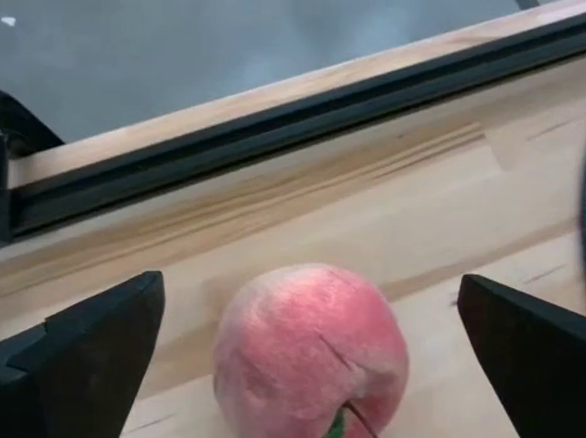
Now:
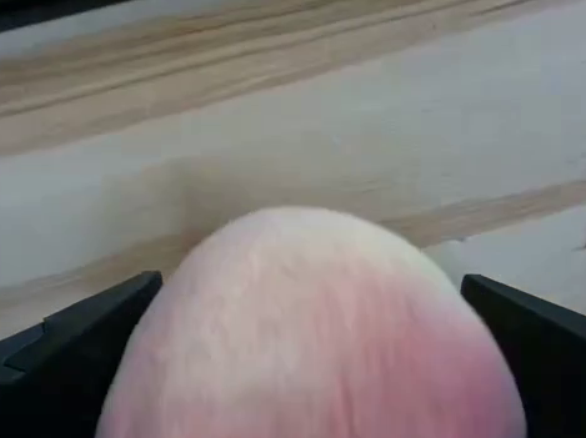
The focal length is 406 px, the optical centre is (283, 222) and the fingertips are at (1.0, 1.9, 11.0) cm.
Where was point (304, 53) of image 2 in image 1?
[274, 211]
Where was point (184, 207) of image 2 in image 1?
[213, 307]
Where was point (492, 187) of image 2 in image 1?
[392, 276]
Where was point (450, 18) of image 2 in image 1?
[355, 183]
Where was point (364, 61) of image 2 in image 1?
[307, 213]
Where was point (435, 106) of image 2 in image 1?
[351, 234]
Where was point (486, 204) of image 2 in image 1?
[389, 286]
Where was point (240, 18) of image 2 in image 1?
[237, 194]
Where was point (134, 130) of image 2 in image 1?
[181, 264]
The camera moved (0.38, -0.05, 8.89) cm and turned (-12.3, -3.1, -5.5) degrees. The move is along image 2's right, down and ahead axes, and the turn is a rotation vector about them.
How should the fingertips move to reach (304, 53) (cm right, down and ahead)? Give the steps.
Same point in image 1: (274, 211)
Lens distortion: small
Corrected for the turn = (274, 211) rotated by (12.3, 3.1, 5.5) degrees = (301, 122)
Disparity in y = 122 - 53 = 69 px
Pixels from centre = 122 - 222 = -100 px
Depth = (focal length * move down - pixels from centre * move ahead) / disparity = (406 * (-0.05) - (-100) * 8.89) / 69 = (-20.3 - (-889)) / 69 = 868.7 / 69 = 12.6 cm
Right of the camera = (x - centre x) * depth / focal length = (304 - 283) * 12.6 / 406 = 0.7 cm
Down from the camera = (y - centre y) * depth / focal length = (53 - 222) * 12.6 / 406 = -5.2 cm
From the fingertips = (right, down, depth) - fingertips = (0.7, -5.2, 12.6) - (1.0, 1.9, 11.0) = (-0.3, -7.1, 1.6) cm
Between the fingers? no
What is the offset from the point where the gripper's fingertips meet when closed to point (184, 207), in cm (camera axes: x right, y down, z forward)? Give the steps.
Same point in image 1: (213, 307)
Lens distortion: small
Corrected for the turn = (213, 307) rotated by (12.3, 3.1, 5.5) degrees = (233, 213)
Disparity in x = 233 - 184 = 49 px
Pixels from centre = 233 - 283 = -50 px
Depth = (focal length * move right - pixels from centre * move ahead) / disparity = (406 * 0.38 - (-50) * 8.89) / 49 = (154.28 - (-444.5)) / 49 = 598.78 / 49 = 12.2 cm
Right of the camera = (x - centre x) * depth / focal length = (184 - 283) * 12.2 / 406 = -3.0 cm
Down from the camera = (y - centre y) * depth / focal length = (207 - 222) * 12.2 / 406 = -0.5 cm
From the fingertips = (right, down, depth) - fingertips = (-3.0, -0.5, 12.2) - (1.0, 1.9, 11.0) = (-4.0, -2.4, 1.2) cm
Between the fingers? no
